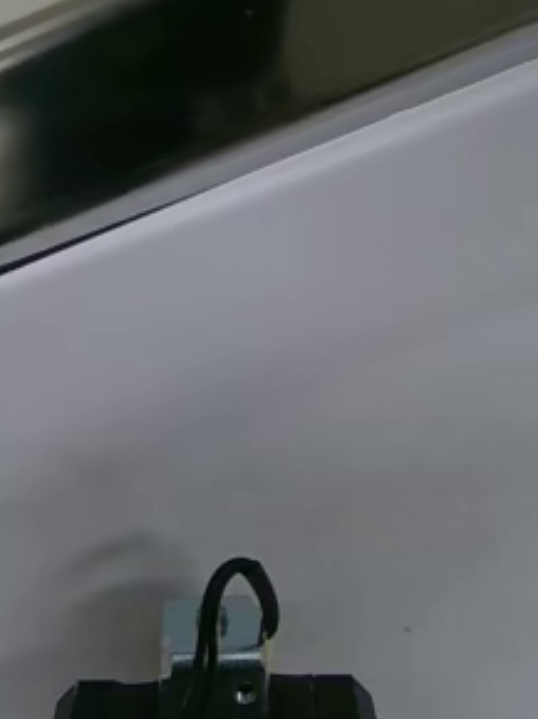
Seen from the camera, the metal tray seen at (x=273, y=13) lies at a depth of 5.8 cm.
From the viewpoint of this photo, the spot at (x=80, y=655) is 11.2 cm away.
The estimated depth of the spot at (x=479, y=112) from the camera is 9.0 cm.
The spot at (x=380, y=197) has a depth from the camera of 9.2 cm.
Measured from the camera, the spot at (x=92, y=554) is 10.6 cm away.
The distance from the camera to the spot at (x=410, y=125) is 9.0 cm.
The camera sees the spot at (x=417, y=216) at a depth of 9.4 cm.
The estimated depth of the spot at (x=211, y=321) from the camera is 9.6 cm.
